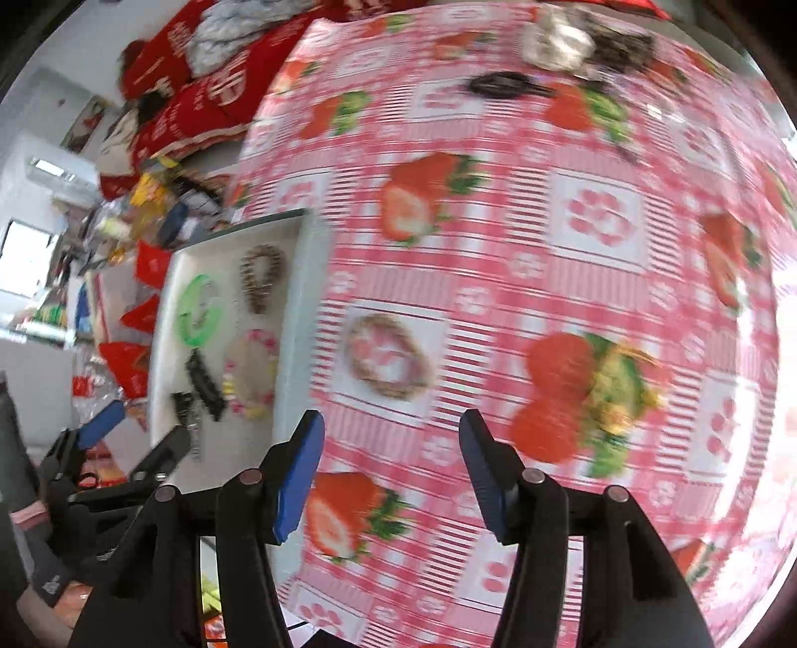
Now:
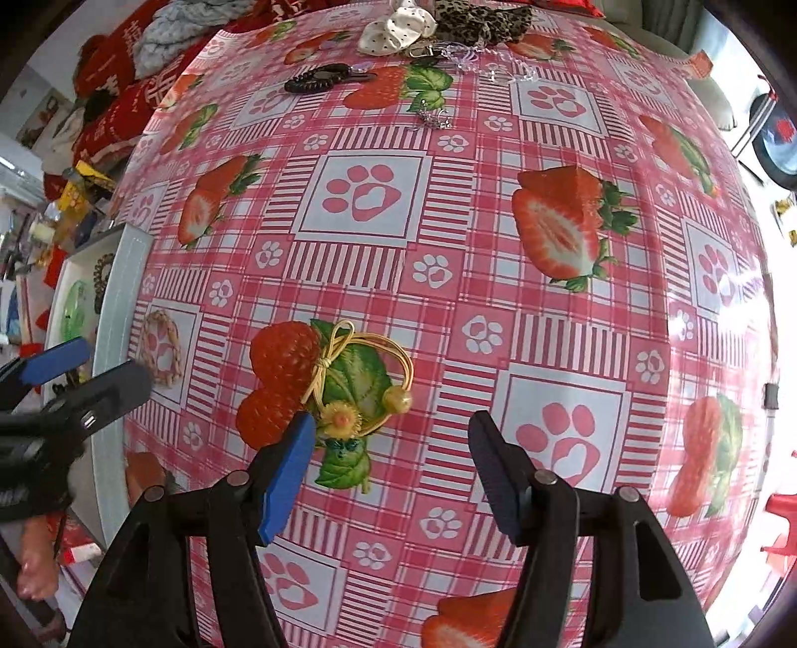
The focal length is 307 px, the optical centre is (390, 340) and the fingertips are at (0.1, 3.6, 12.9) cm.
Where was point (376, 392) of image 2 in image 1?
[633, 394]
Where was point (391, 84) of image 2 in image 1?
[578, 106]
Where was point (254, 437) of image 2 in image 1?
[532, 444]
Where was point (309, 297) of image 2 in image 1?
[578, 311]
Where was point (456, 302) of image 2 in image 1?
[679, 322]
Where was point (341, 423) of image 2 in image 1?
[618, 421]
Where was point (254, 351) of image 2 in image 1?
[531, 362]
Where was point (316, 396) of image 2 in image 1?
[594, 400]
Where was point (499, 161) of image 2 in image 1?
[684, 203]
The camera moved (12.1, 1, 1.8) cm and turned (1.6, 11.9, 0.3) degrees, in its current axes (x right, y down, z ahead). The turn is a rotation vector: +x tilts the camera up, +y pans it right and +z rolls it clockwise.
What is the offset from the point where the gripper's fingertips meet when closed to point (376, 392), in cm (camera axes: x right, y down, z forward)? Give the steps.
Same point in image 1: (633, 394)
Lens distortion: too large to triangulate
Estimated depth: about 14.5 cm
Right of the camera = (x - centre x) * depth / focal length = (376 - 390) * 14.5 / 307 = -0.7 cm
Down from the camera = (y - centre y) * depth / focal length = (392 - 340) * 14.5 / 307 = 2.5 cm
From the fingertips = (right, down, depth) - fingertips = (-0.7, 2.5, 14.5) - (0.1, 3.6, 12.9) = (-0.8, -1.1, 1.6) cm
Between the fingers? no
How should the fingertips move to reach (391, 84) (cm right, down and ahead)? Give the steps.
Same point in image 1: (578, 106)
Lens distortion: too large to triangulate
Estimated depth: about 18.5 cm
Right of the camera: about 0.1 cm
Down from the camera: about -20.7 cm
From the fingertips = (right, down, depth) - fingertips = (0.1, -20.7, 18.5) - (0.1, 3.6, 12.9) = (0.0, -24.3, 5.6) cm
Between the fingers? no
